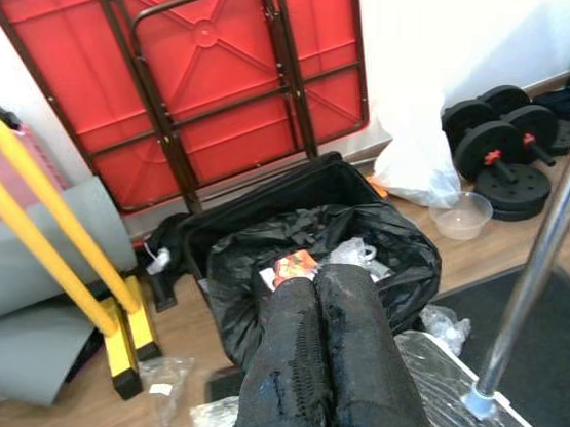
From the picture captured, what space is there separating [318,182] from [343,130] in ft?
1.14

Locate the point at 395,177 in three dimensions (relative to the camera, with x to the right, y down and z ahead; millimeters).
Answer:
(359, -117, 1321)

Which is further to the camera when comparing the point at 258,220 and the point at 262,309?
the point at 258,220

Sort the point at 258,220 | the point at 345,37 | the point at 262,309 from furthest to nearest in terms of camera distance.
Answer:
the point at 345,37 → the point at 258,220 → the point at 262,309

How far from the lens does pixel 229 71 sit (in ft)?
3.76

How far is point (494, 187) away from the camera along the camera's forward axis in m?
1.22

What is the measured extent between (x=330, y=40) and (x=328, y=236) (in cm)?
58.3

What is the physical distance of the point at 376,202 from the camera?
998 mm

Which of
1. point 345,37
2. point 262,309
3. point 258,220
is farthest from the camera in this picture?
point 345,37

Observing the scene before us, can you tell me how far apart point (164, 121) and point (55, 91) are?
10.51 inches

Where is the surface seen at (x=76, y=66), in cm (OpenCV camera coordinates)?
(-50.9, -36.1, 102.2)

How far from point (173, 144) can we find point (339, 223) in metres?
0.51

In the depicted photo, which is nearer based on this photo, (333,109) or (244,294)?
(244,294)

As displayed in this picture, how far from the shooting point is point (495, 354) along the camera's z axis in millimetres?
415

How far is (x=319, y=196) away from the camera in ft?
3.67

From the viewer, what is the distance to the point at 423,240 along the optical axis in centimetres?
92.8

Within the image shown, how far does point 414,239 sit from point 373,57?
69.1cm

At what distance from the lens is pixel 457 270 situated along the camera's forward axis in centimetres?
111.0

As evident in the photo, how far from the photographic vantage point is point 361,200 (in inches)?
41.54

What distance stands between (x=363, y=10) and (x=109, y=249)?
1.00 m

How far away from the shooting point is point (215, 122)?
3.977ft

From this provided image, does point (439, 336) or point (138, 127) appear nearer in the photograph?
point (439, 336)

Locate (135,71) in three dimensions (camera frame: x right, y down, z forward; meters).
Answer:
(-0.361, -0.344, 1.007)
